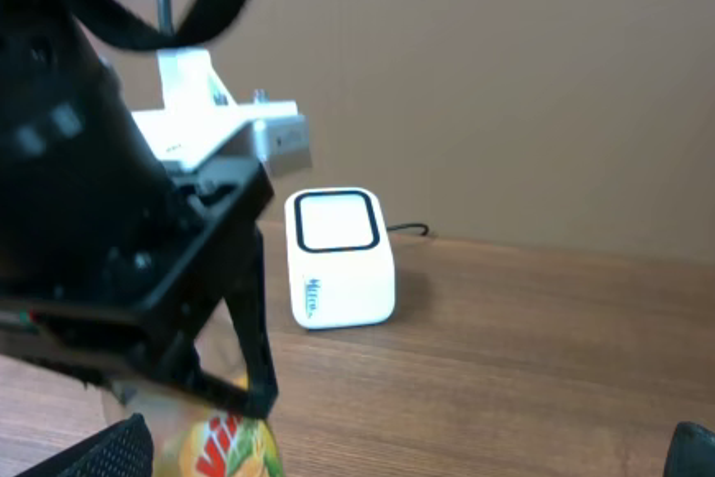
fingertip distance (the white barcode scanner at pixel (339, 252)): 14.8 inches
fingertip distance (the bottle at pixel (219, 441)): 4.0 inches
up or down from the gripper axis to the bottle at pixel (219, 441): down
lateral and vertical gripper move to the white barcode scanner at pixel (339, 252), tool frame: 2.5 inches to the left and 4.8 inches down
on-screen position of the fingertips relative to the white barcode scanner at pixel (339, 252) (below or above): below
